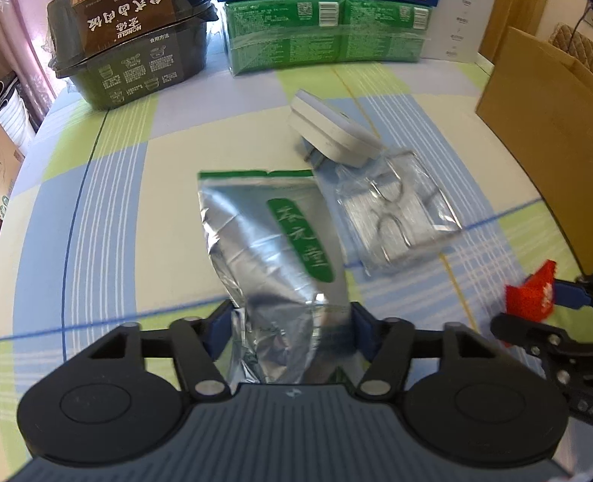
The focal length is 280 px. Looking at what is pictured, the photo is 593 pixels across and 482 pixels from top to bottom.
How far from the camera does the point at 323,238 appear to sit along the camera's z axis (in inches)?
5.76

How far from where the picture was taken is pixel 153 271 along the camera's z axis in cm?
17.3

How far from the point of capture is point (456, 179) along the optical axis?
0.215 m

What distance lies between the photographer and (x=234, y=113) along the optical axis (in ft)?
0.818

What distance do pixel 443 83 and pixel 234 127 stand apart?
0.916 ft

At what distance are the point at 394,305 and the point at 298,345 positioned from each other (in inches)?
3.15

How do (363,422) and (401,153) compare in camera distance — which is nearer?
(363,422)

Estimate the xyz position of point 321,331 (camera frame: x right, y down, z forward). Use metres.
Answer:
(0.010, 0.038, 0.113)

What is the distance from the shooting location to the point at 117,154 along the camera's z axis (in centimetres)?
22.7

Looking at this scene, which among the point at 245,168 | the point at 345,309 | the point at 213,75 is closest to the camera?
the point at 345,309

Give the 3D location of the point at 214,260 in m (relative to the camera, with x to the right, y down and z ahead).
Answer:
(-0.041, 0.010, 0.137)

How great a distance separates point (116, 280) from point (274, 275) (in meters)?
0.126

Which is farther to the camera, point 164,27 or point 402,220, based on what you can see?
point 164,27

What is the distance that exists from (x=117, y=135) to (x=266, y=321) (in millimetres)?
257

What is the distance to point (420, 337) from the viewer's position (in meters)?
0.088

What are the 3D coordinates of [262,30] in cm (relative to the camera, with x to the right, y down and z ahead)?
(-3.5, -22.1, 23.7)

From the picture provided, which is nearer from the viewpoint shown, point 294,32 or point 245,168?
point 245,168

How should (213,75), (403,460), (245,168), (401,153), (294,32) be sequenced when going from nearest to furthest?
(403,460) → (401,153) → (245,168) → (294,32) → (213,75)

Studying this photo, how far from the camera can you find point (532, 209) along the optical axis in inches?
8.00

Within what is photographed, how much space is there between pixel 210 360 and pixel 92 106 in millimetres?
352

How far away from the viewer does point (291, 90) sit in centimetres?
26.8

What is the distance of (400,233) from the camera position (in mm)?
168

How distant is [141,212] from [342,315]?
168mm
